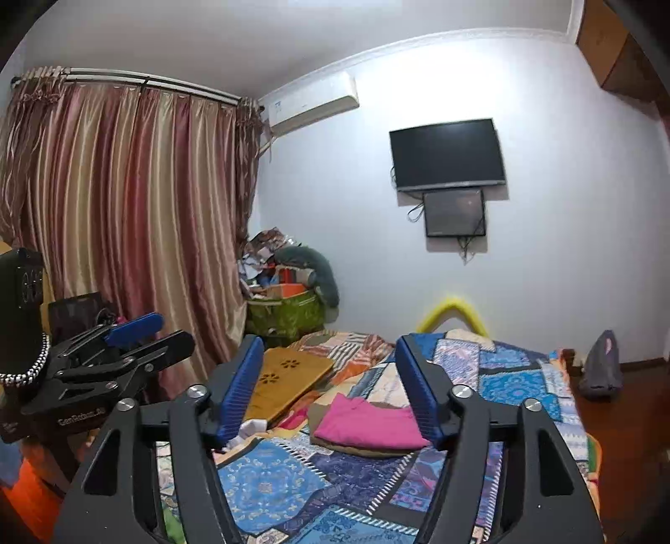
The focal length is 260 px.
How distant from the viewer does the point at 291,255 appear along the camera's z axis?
2.022 meters

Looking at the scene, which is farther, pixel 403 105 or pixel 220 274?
pixel 220 274

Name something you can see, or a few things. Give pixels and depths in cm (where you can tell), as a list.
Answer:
- wooden lap tray (284, 380): 93.1 cm
- grey bag (602, 365)
- brown garment (360, 449): 49.0 cm
- curtain (126, 231): 131.4 cm

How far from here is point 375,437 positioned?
19.31 inches

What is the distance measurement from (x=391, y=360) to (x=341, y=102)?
1829 mm

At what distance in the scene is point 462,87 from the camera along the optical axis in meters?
1.238

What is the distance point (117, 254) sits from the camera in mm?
1277

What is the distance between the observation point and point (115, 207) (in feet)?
4.064

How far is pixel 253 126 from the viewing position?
215.5 centimetres

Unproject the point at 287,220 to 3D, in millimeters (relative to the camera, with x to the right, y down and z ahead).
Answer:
(-355, -507, 2239)

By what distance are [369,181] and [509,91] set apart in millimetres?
1295

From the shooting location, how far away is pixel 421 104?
143.8 cm

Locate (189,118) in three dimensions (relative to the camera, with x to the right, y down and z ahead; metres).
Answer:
(-1.148, -1.331, 1.634)

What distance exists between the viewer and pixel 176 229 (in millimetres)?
1615

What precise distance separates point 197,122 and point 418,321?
2.400 metres

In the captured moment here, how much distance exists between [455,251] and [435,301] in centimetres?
36.3

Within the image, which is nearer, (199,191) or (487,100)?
(487,100)

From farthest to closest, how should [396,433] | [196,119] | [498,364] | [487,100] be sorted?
[196,119]
[487,100]
[498,364]
[396,433]
